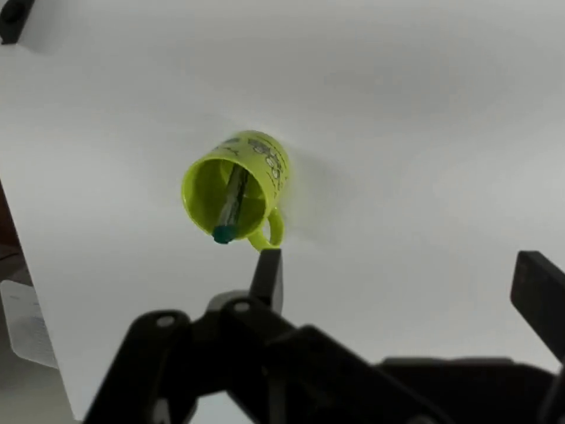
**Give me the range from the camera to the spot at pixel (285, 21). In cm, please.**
41.8cm

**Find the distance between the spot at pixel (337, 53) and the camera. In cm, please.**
41.9cm

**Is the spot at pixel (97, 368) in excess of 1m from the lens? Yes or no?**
No

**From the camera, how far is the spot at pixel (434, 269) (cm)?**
49.8cm

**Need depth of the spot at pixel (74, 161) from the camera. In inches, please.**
21.4in

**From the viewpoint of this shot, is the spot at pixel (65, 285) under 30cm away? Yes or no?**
No

